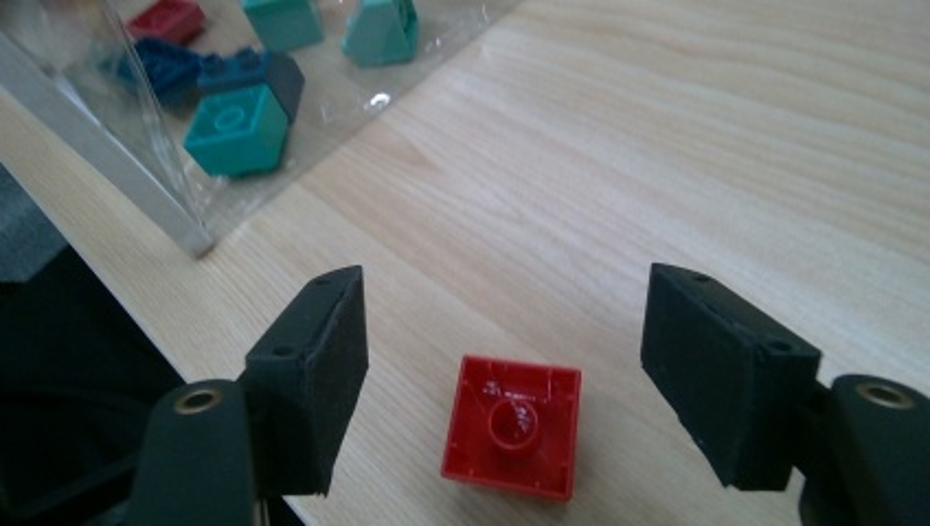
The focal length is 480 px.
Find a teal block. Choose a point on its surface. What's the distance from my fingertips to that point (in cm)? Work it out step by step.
Where the fingertips would meet: pixel (502, 291), depth: about 11.2 cm
Teal block: pixel (237, 134), depth: about 19.2 cm
Forward = object depth - fingertip depth = 19.2 - 11.2 = 8.0 cm
Right of the fingertips: about -10.0 cm
Down from the fingertips: about -5.8 cm
Distance = sqrt(forward^2 + right^2 + down^2) = sqrt(8.0^2 + (-10.0)^2 + (-5.8)^2) = 14.1 cm
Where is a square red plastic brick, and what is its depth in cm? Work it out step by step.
Pixel: (514, 410)
Opposite edges: (505, 486), (525, 365)
Size in the image = sqrt((525 - 505)^2 + (486 - 365)^2) = 123 px
True size: about 3.3 cm
Distance from the camera = focal length * true size / size in the image = 480 * 3.3 / 123 = 12.9 cm
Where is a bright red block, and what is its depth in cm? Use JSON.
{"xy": [169, 23], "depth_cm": 26.7}
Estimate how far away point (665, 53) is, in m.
0.20
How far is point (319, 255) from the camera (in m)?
0.18
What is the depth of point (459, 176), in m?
0.19
